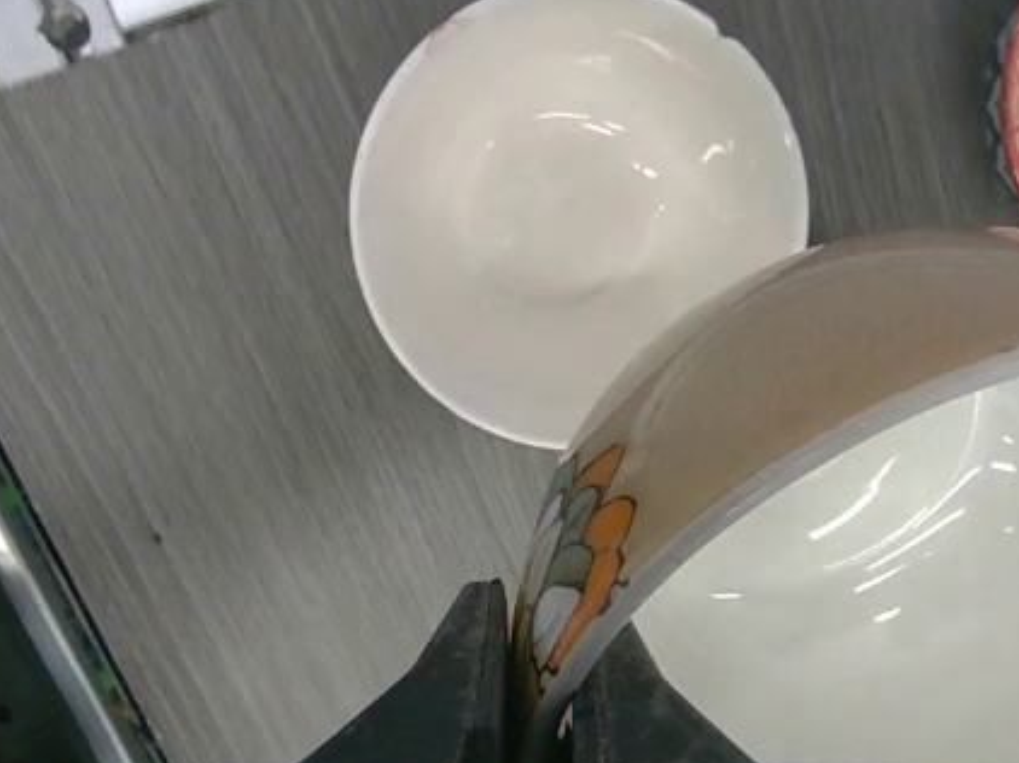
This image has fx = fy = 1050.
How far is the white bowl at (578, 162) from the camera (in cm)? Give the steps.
Physical size: about 11.4 cm
Edge pixels: (384, 334), (734, 41)
Size in pixels = sqrt((734 - 384)^2 + (334 - 41)^2) = 456 px
Depth = focal length * physical size / size in pixels = 1050 * 11.4 / 456 = 26.2 cm
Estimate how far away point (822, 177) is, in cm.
33.2
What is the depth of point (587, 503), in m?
0.117
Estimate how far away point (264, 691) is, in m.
0.355
